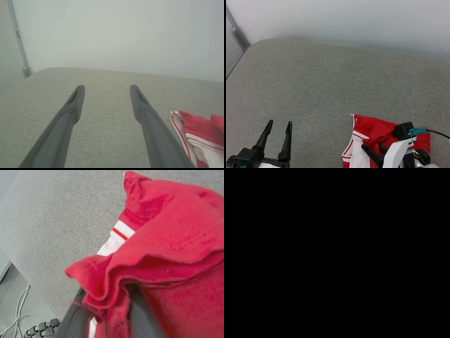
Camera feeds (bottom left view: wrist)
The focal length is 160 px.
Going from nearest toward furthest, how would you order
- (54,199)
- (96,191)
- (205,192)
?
1. (205,192)
2. (96,191)
3. (54,199)

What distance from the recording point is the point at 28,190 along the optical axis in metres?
0.344

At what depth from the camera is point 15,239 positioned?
32.3 cm

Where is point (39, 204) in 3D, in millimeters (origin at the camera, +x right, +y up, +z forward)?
(-141, 95, 300)

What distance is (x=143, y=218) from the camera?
0.465ft

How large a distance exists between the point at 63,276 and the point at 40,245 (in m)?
0.086

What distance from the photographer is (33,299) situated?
2.523 ft

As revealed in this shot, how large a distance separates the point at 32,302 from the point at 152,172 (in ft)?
2.646

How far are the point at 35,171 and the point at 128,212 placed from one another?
0.327 meters

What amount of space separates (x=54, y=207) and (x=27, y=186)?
14.4cm

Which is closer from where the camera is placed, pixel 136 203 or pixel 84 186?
pixel 136 203

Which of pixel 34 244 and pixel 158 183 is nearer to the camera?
pixel 158 183

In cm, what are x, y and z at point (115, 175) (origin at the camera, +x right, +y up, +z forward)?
(0.4, 10.5, 21.5)

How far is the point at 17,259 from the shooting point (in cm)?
30.5

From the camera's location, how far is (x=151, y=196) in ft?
0.431

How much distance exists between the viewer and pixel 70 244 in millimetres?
223

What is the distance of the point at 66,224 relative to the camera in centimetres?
23.8

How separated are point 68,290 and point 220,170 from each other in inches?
8.31

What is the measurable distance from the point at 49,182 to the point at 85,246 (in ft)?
0.595

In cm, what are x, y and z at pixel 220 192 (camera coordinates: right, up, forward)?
(9.6, 5.4, 14.1)

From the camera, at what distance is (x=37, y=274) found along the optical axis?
0.256 metres

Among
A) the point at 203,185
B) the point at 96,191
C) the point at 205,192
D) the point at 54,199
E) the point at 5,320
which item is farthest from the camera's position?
the point at 5,320

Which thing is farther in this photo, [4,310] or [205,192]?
[4,310]
